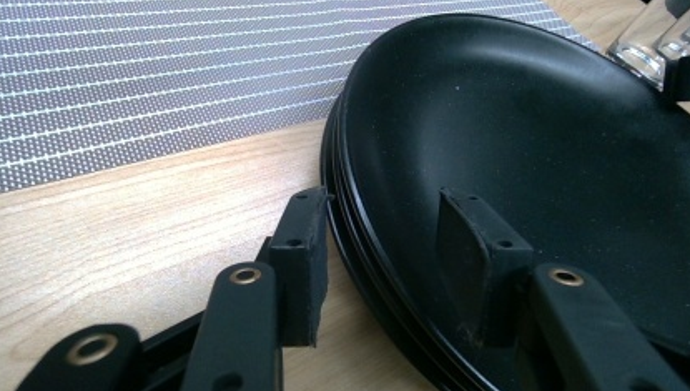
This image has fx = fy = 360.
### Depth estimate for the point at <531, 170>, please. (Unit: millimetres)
194 millimetres.

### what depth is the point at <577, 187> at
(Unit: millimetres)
195 millimetres.

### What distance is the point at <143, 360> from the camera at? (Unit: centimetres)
6.0 centimetres.

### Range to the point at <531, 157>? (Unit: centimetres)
19.8 centimetres.

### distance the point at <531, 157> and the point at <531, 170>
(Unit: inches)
0.3 inches.

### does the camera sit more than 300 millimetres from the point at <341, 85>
No.

